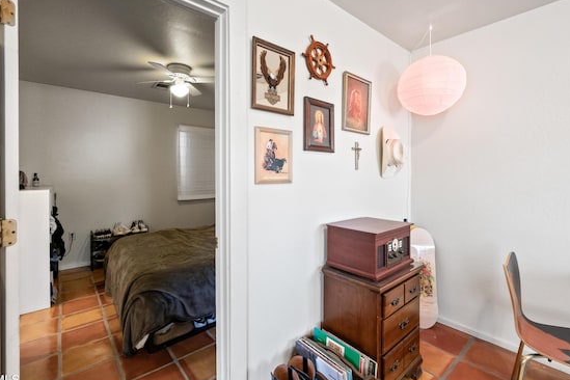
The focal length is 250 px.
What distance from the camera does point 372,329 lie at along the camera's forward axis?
141 centimetres

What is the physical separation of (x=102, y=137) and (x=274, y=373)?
12.7 feet

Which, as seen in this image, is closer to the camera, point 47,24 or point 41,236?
point 47,24

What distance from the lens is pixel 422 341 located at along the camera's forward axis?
6.92 feet

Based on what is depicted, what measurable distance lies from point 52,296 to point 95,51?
249cm

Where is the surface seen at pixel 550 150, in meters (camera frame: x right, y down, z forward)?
(1.79, -0.28, 1.77)

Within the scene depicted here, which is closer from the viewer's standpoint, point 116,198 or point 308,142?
point 308,142

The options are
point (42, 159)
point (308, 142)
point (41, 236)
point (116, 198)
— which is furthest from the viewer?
point (116, 198)

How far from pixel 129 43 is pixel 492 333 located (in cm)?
382

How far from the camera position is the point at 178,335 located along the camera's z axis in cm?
208

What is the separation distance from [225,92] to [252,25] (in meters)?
0.40

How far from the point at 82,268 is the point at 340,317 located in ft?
12.4

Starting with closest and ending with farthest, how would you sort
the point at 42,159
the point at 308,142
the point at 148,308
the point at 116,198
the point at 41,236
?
the point at 308,142
the point at 148,308
the point at 41,236
the point at 42,159
the point at 116,198

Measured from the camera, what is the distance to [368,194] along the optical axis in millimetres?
2014

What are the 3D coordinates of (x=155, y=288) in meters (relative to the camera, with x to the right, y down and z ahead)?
(-0.96, 0.71, 1.88)

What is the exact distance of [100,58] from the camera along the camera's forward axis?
244cm

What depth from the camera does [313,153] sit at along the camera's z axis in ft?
5.21

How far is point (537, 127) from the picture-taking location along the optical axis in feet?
5.94

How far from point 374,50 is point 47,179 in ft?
13.8

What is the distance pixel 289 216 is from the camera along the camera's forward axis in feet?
4.84

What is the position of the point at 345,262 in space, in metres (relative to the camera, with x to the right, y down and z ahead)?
(0.35, 0.42, 1.55)

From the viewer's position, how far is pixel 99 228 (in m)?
3.71

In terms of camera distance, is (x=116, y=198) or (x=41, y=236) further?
(x=116, y=198)
